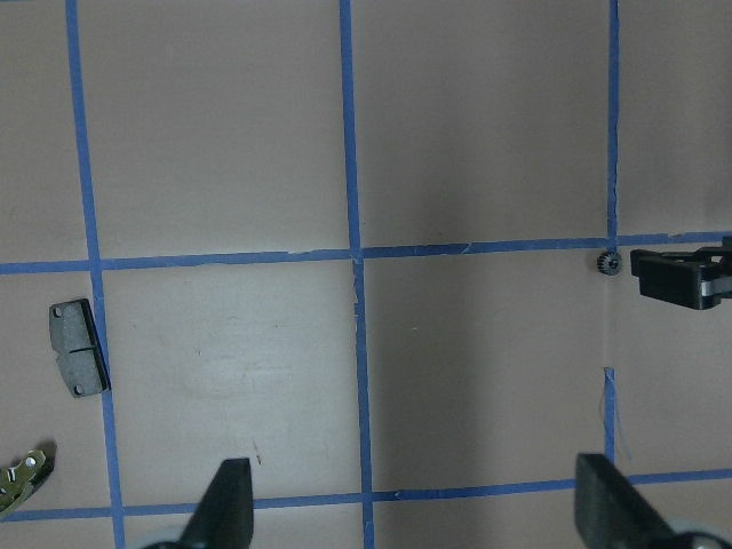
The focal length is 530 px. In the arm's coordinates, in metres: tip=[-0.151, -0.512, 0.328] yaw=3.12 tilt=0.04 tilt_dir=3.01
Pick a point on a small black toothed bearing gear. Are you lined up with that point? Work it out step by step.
Small black toothed bearing gear: at (609, 262)
Where the gripper would land: (369, 298)
Offset right in the picture ≈ 0.226 m
Offset up in the picture ≈ 0.031 m
Picture right, in the arm's axes = (cos(yaw), sin(yaw)) = (cos(3.12), sin(3.12)) = (-1.000, 0.022)
Picture up, in the arm's axes = (-sin(yaw), cos(yaw)) = (-0.022, -1.000)
Move = offset right · picture right + offset up · picture up = 0.226 · (-1.000, 0.022) + 0.031 · (-0.022, -1.000) = (-0.227, -0.026) m
New position = tip + move = (-0.151, -0.512) + (-0.227, -0.026) = (-0.378, -0.538) m
Distance to move = √((-0.227)² + (-0.026)²) = 0.228 m
Lined up (within 0.02 m)? 0.228 ≥ 0.02, so no
